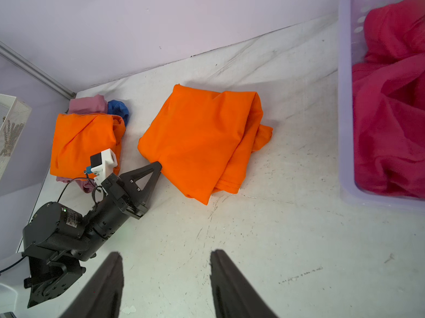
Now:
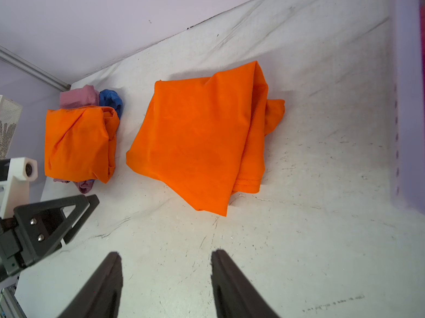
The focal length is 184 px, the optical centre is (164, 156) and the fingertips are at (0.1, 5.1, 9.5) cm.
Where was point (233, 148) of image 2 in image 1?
[225, 154]
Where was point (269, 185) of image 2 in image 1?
[254, 186]
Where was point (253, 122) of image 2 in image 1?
[244, 136]
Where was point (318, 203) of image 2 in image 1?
[291, 199]
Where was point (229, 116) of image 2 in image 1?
[227, 130]
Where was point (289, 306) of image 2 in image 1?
[268, 280]
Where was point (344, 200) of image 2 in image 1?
[309, 197]
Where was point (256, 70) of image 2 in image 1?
[255, 97]
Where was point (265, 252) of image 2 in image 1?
[251, 238]
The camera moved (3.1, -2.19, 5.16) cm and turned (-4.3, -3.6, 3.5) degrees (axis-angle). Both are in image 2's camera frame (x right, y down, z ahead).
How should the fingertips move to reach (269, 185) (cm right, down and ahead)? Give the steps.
In image 1: (254, 186)
Lens distortion: small, but non-square pixels can throw off triangulation
Estimated depth ≈ 23.5 cm
Right of the camera ≈ 13.4 cm
Down from the camera ≈ 3.5 cm
Offset = (right, down, depth) - fingertips = (13.4, 3.5, 23.5) - (0.1, 5.1, 9.5) = (13.3, -1.6, 14.0) cm
If I closed now, would that point be between the fingertips? no
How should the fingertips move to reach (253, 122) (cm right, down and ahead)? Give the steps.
In image 1: (244, 136)
Lens distortion: small
Corrected for the turn = (244, 136) rotated by (4.3, 3.6, -3.5) degrees = (257, 116)
Parallax in y = 116 - 122 = -6 px, too small to triangulate
Estimated depth ≈ 23.1 cm
Right of the camera ≈ 11.1 cm
Down from the camera ≈ -4.0 cm
Offset = (right, down, depth) - fingertips = (11.1, -4.0, 23.1) - (0.1, 5.1, 9.5) = (11.0, -9.1, 13.6) cm
If I closed now, would that point be between the fingertips? no
